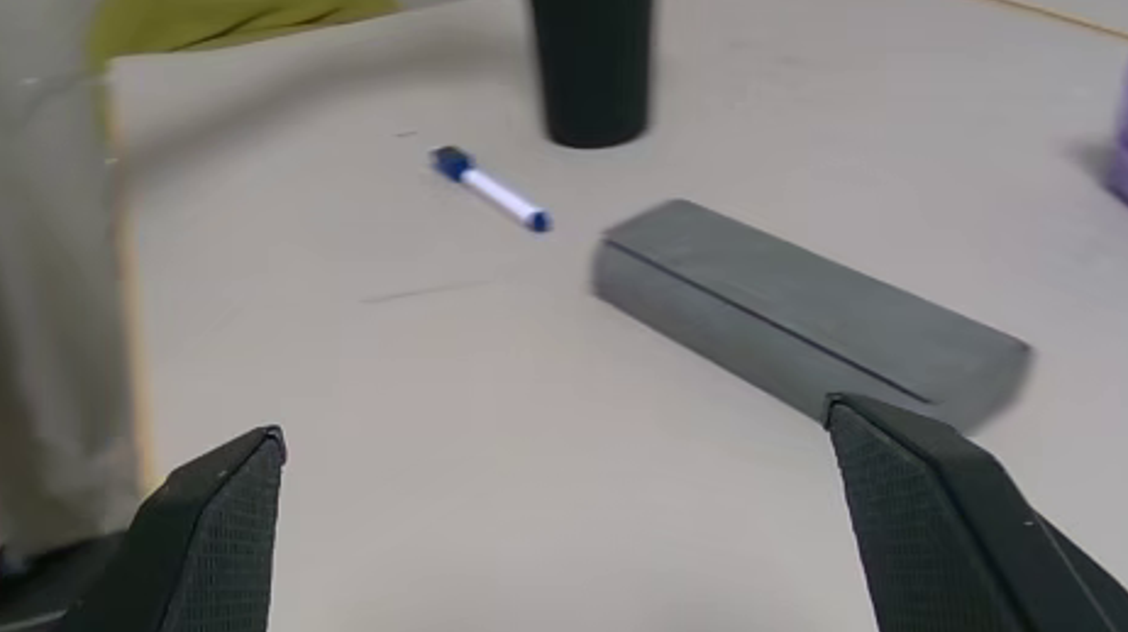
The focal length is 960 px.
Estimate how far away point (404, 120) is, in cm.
59.2
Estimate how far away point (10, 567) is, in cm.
137.0
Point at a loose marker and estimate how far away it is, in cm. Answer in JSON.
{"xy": [489, 196], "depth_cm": 48.8}
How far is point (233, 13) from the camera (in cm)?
100.8
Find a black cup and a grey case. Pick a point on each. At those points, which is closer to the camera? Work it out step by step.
Black cup: at (599, 15), depth ≈ 48.2 cm
Grey case: at (809, 316), depth ≈ 33.0 cm
Depths: 33.0 < 48.2
Closer to the camera: grey case
